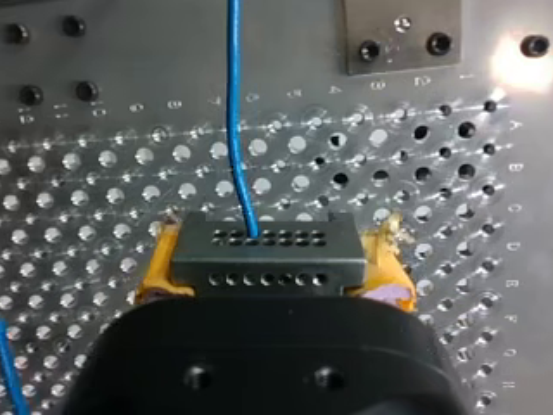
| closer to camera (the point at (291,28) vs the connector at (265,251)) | the connector at (265,251) |
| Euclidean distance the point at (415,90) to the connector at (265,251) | 157 mm |
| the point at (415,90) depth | 246 mm |
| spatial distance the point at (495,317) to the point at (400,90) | 129 mm |
